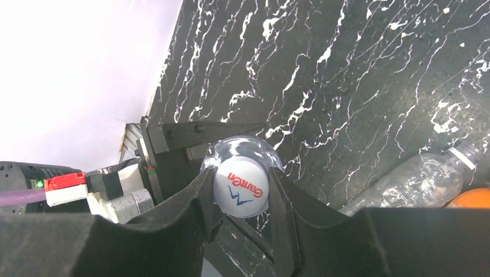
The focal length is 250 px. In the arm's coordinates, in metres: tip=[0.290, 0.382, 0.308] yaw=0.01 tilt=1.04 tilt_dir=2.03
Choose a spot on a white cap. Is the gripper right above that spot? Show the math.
White cap: at (240, 187)
Where the gripper would land: (242, 173)
Gap right in the image ≈ 0.009 m
Gap up in the image ≈ -0.006 m
Image right, in the arm's axes = (cos(yaw), sin(yaw)) = (cos(0.01), sin(0.01)) = (1.000, 0.010)
Image up, in the arm's axes = (-sin(yaw), cos(yaw)) = (-0.010, 1.000)
Move = gap right × image right + gap up × image up = 0.009 × (1.000, 0.010) + (-0.006) × (-0.010, 1.000) = (0.009, -0.006) m
Target = tip + move = (0.290, 0.382) + (0.009, -0.006) = (0.299, 0.376) m
Distance to move = √(0.009² + (-0.006)²) = 0.011 m
Lined up (within 0.02 m)? 0.011 < 0.02, so yes
